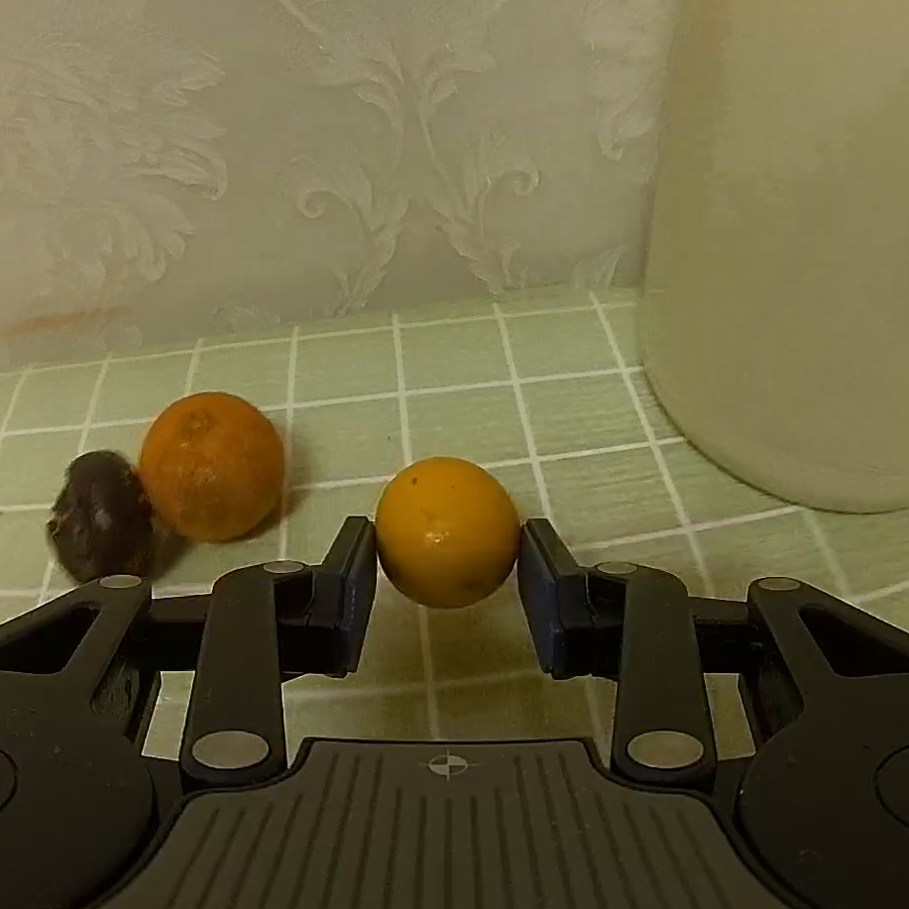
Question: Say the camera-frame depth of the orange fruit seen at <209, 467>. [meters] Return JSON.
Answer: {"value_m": 0.187}

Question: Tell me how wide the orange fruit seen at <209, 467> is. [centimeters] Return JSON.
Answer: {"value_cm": 4.0}

